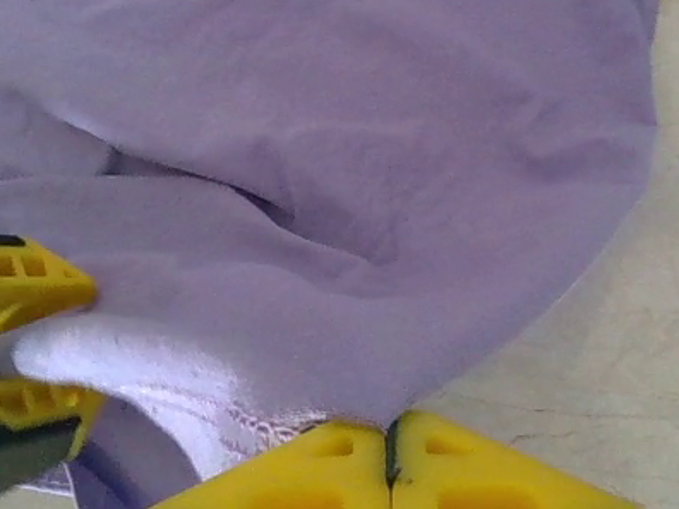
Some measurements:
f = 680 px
point column 467, row 132/point column 246, row 0 farther from lens ... point column 246, row 0
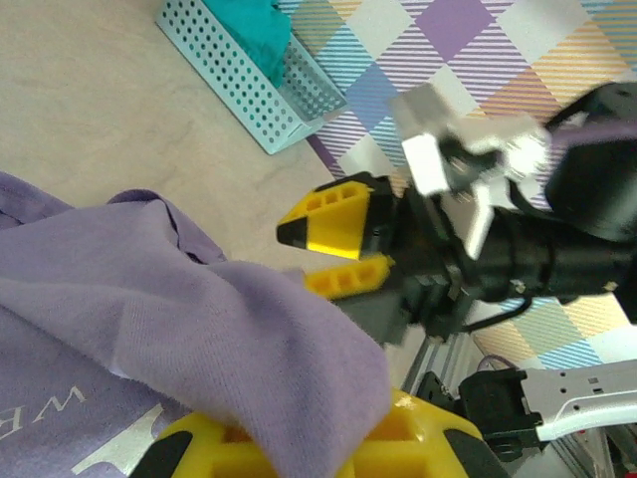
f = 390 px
point column 52, row 153/point column 470, row 381 farther from lens ... point column 470, row 381
